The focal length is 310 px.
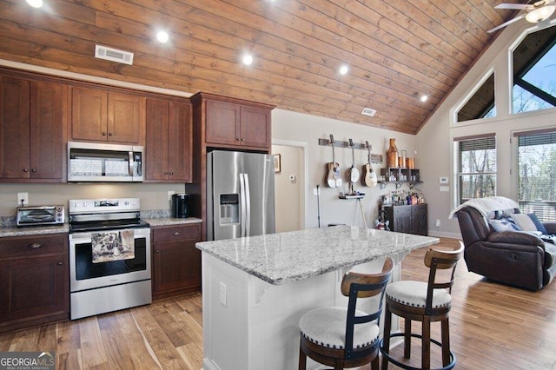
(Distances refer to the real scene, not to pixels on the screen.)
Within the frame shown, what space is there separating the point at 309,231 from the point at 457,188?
5942 mm

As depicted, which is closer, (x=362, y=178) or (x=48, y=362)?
(x=48, y=362)

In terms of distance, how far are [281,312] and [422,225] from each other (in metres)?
6.47

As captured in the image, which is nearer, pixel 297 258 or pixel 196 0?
pixel 297 258

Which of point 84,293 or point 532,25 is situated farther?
point 532,25

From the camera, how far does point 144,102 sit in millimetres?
3580

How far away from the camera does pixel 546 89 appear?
5867 millimetres

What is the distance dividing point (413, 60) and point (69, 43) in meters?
5.21

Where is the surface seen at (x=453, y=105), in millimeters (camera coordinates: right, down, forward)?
(4004, -1818, 7020)

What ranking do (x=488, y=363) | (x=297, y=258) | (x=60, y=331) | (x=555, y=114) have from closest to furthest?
(x=297, y=258) < (x=488, y=363) < (x=60, y=331) < (x=555, y=114)

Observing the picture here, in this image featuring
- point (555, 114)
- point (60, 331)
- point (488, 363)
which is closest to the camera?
point (488, 363)

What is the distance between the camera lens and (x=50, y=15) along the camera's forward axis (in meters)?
2.87

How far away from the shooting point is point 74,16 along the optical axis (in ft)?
9.62

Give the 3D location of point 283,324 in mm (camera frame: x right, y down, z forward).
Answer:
(34, 836, 1839)

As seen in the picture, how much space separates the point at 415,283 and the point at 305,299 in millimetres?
832

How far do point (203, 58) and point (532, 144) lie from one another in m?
6.38

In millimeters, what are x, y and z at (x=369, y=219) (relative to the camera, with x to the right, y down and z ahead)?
(2003, 750, 6707)

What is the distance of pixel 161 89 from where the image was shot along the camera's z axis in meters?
4.00

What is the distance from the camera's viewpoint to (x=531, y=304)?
3.30m

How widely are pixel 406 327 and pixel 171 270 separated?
8.24 feet

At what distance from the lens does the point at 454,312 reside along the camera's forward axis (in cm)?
313

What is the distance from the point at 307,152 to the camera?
563 cm

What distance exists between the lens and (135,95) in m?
3.52
